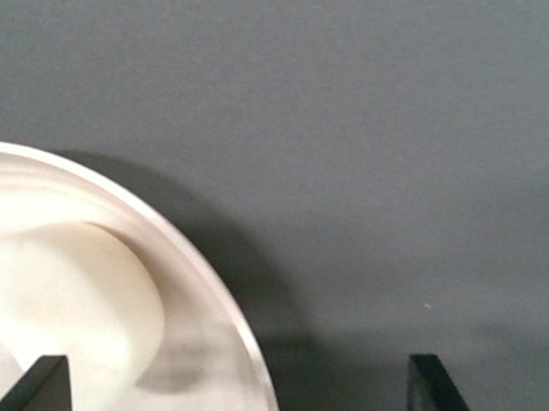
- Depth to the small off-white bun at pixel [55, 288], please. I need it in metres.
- around 0.181 metres
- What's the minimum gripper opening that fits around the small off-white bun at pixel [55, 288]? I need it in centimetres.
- around 6.3 centimetres
